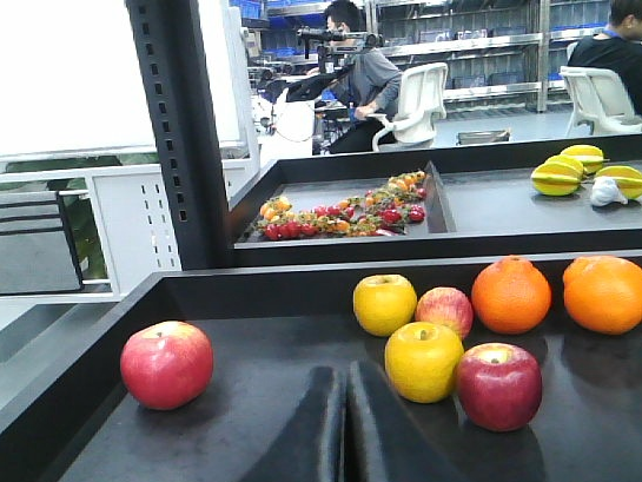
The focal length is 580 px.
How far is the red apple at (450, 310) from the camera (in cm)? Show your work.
Physical size ~ 6.8 cm
Opposite edges: (420, 298), (473, 319)
Size in the image = sqrt((473 - 420)**2 + (319 - 298)**2) = 57 px
Distance from the camera = focal length * physical size / size in the image = 580 * 6.8 / 57 = 69.2 cm
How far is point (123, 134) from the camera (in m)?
1.577
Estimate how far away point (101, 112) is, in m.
1.565
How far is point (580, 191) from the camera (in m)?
1.306
